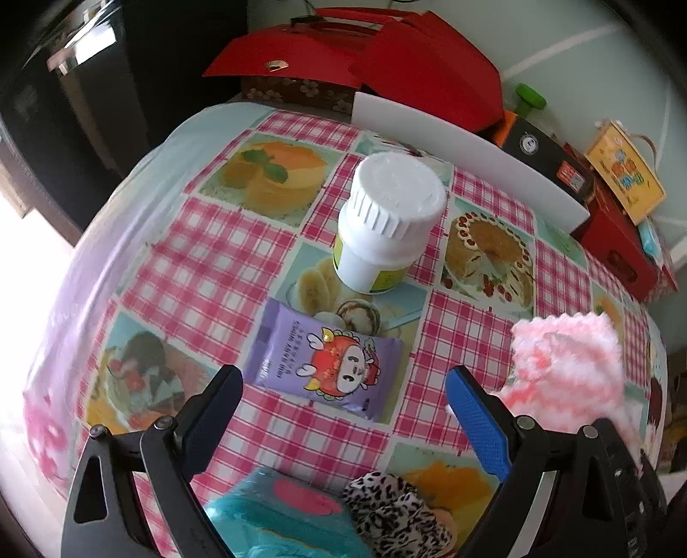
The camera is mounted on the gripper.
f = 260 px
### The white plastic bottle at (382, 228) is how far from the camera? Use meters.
0.125 m.

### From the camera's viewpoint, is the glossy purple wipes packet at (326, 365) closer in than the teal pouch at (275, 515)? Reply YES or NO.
NO.

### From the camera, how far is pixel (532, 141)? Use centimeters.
23.9 cm.

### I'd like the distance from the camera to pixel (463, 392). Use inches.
3.6 in.

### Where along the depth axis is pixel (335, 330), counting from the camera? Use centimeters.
17.4 cm.

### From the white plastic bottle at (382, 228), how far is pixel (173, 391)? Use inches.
7.2 in.

